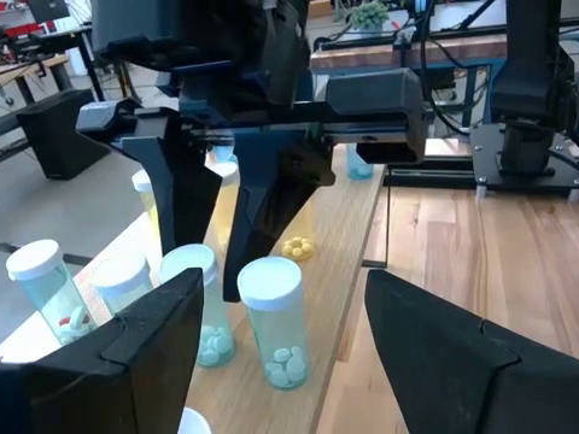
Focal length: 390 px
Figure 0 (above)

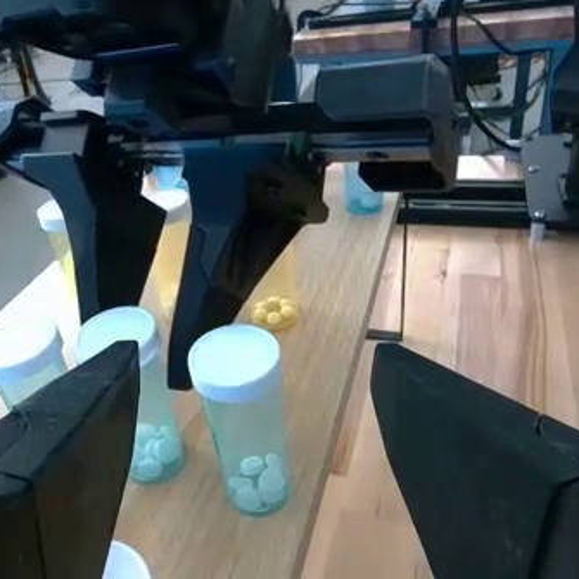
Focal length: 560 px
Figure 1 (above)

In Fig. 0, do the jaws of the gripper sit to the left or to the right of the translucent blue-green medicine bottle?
Right.
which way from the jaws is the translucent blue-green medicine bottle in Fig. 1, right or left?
Left.
